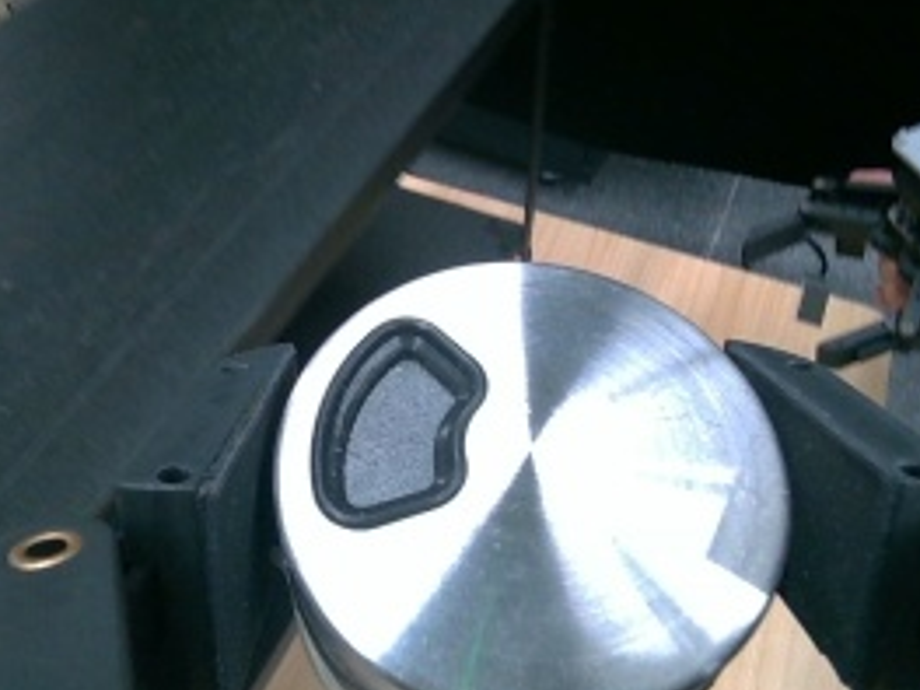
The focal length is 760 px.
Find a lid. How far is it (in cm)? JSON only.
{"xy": [529, 474], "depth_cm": 8.0}
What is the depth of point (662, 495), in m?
0.08
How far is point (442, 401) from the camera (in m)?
0.09
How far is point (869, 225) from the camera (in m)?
0.49
